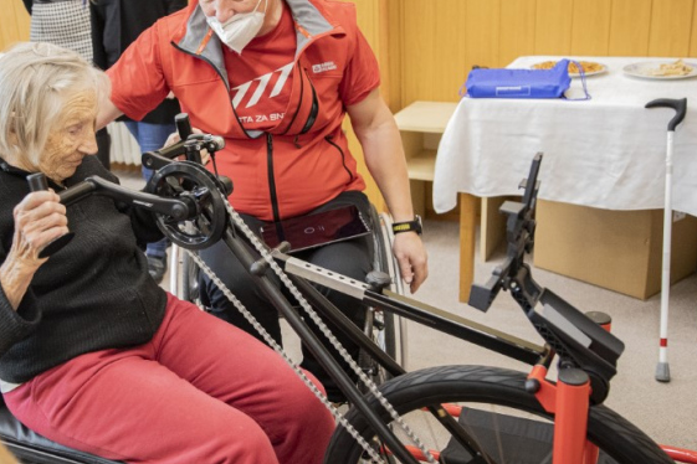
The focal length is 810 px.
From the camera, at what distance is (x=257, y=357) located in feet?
5.10

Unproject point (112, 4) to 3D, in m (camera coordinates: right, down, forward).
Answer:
(-0.88, -0.85, 2.94)

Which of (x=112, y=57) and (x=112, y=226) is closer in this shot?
(x=112, y=226)

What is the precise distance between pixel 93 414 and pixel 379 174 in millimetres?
950

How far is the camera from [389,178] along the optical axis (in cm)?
197

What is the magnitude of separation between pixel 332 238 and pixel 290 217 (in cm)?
11

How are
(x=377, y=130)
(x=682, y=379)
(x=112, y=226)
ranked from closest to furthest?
(x=112, y=226) → (x=377, y=130) → (x=682, y=379)

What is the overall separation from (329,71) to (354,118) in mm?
171

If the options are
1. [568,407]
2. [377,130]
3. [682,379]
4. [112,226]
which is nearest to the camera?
[568,407]

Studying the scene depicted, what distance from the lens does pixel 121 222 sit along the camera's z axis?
4.89ft

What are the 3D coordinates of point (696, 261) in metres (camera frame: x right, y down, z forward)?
(1.26, 0.10, 3.17)

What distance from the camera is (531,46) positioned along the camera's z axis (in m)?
3.39

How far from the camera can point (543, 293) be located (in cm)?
126

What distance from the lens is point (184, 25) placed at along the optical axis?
187 cm

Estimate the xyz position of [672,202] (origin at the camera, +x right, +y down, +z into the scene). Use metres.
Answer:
(0.97, -0.09, 2.62)

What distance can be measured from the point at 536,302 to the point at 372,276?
27 centimetres

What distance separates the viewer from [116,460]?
131 centimetres

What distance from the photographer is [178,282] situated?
1807mm

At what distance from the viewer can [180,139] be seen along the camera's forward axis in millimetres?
1498

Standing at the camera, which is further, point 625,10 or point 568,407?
point 625,10

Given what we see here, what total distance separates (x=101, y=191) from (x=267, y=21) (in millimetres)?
688

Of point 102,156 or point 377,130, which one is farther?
point 102,156

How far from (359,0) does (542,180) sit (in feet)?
4.10
